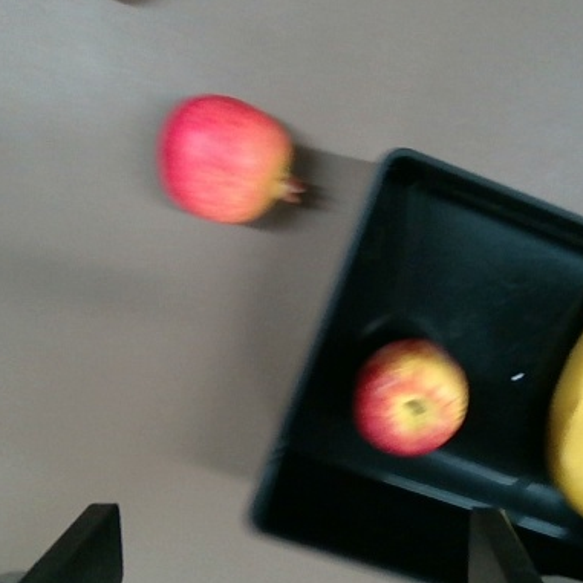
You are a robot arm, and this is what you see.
What distance separates the apple seen at x=410, y=384 from the camera?
Approximately 0.372 meters.

More than 0.05 meters wide: is that true of the apple seen at x=410, y=384? Answer yes or no.
Yes.

